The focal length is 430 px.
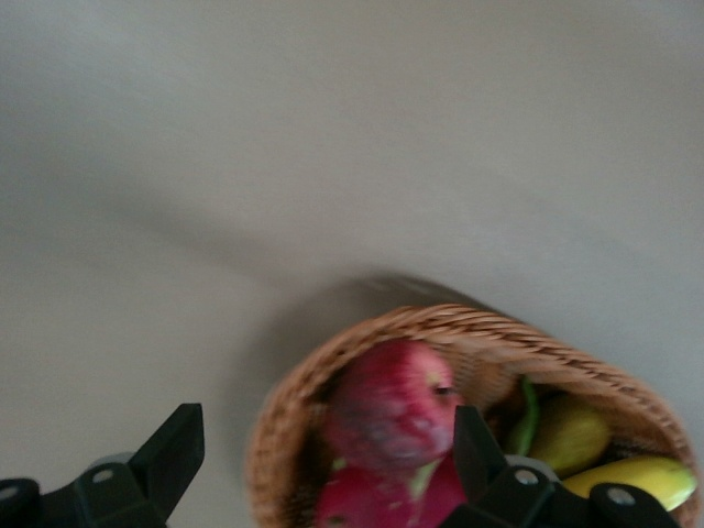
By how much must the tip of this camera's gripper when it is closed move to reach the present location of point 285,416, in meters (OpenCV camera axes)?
(-0.034, 0.031, 0.103)

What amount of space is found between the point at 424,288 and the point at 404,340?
7.6 cm

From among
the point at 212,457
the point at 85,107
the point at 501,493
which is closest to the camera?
the point at 501,493

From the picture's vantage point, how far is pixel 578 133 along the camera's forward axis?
312mm

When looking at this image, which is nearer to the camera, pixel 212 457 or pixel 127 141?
pixel 127 141

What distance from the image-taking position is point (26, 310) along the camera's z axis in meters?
0.299

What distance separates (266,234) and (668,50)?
1.044ft

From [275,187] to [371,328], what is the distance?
12.0 centimetres

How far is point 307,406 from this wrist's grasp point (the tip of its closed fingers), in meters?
0.120

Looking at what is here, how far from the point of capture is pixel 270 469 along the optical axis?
0.907 ft

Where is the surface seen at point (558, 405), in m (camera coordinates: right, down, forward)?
(0.152, 0.103, 0.319)

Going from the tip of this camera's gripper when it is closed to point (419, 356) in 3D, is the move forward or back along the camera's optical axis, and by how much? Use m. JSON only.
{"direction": "forward", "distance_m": 0.076}

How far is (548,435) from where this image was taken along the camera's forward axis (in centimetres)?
31.3

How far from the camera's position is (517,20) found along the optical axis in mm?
291

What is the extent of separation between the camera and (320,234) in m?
0.309

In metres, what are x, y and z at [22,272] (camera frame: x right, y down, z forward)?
(-0.231, 0.002, 0.293)

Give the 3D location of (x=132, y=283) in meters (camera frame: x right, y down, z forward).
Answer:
(-0.159, 0.010, 0.303)

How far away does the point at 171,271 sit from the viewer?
11.95 inches

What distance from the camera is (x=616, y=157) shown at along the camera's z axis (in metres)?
0.319

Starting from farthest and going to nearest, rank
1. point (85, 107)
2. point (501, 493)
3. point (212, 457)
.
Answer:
point (212, 457)
point (85, 107)
point (501, 493)

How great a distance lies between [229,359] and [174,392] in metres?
0.050

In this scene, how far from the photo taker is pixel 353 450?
0.235 m

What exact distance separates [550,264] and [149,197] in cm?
30.0

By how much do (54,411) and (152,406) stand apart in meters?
0.071

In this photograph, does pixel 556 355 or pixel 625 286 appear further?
pixel 625 286

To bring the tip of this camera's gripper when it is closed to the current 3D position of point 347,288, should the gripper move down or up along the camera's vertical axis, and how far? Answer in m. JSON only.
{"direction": "up", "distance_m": 0.047}

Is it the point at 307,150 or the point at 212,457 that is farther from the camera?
the point at 212,457
